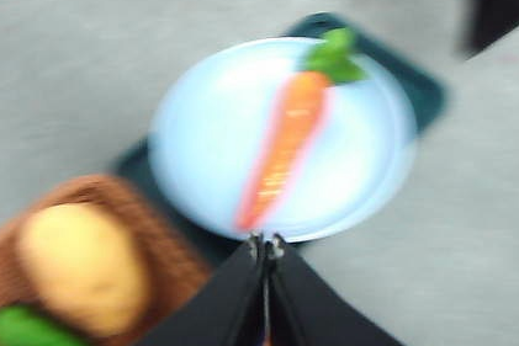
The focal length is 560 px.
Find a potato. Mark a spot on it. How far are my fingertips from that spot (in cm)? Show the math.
Where the fingertips would meet: at (270, 274), depth: about 12.3 cm
Potato: at (81, 261), depth: about 35.0 cm
Forward = object depth - fingertip depth = 35.0 - 12.3 = 22.7 cm
Right of the fingertips: about -11.5 cm
Down from the fingertips: about 4.6 cm
Total distance = sqrt(forward^2 + right^2 + down^2) = sqrt(22.7^2 + (-11.5)^2 + 4.6^2) = 25.9 cm
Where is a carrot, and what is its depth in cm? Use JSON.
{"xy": [301, 102], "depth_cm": 47.6}
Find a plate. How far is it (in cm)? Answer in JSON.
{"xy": [211, 123], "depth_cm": 49.1}
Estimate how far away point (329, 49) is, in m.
0.49
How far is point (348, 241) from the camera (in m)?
0.42
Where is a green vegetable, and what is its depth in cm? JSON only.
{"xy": [16, 330], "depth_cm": 36.0}
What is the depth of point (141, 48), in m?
0.56
